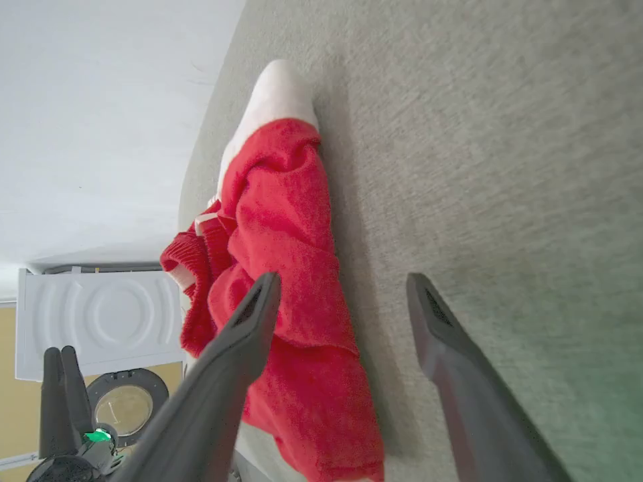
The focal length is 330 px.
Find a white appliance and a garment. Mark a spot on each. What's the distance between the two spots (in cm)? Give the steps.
White appliance: pixel (96, 322), depth ≈ 141.9 cm
Garment: pixel (280, 233), depth ≈ 13.6 cm
Gap across the image ≈ 112.8 cm
Depth gap = 141.9 − 13.6 = 128.3 cm
Straight-line distance = √(gap across the image² + depth gap²) = √(112.8² + 128.3²) = 170.8 cm
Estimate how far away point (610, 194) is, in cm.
6.9
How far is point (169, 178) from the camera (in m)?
0.915
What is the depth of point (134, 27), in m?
0.468
